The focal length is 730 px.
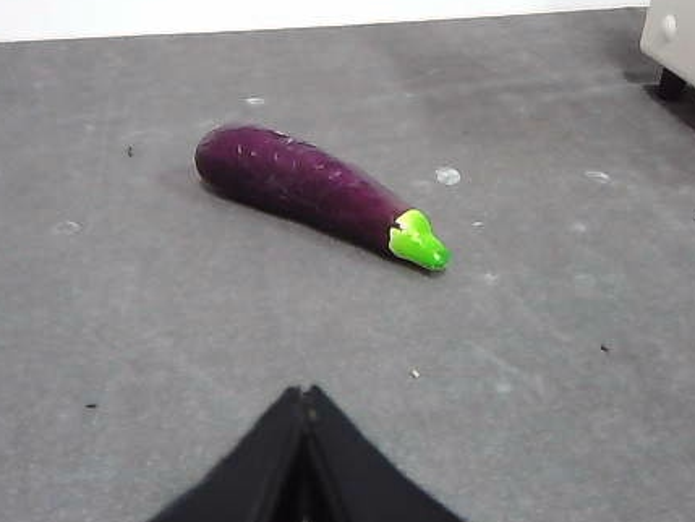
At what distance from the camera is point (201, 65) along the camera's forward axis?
24.68 inches

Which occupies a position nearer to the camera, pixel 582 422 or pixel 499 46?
pixel 582 422

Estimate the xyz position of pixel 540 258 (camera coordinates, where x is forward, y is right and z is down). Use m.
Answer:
(0.381, 0.097, -0.001)

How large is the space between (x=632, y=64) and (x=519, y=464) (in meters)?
0.46

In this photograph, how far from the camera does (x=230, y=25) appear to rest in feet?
2.31

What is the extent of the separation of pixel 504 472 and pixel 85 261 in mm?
232

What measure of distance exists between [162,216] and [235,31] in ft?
1.17

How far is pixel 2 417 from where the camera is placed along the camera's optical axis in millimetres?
280

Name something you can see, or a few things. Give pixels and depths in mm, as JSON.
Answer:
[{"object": "eggplant", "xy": [315, 188], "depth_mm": 386}]

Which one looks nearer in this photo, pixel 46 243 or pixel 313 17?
pixel 46 243

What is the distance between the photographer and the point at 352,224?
14.87 inches

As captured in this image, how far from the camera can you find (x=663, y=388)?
0.993ft

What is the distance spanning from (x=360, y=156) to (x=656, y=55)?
9.54 inches

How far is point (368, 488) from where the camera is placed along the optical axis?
0.09 m

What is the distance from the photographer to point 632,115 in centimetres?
53.5

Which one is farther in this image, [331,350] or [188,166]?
[188,166]

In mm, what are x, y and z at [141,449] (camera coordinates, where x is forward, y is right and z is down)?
(269, -76, 70)

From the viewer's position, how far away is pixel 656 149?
1.602 feet
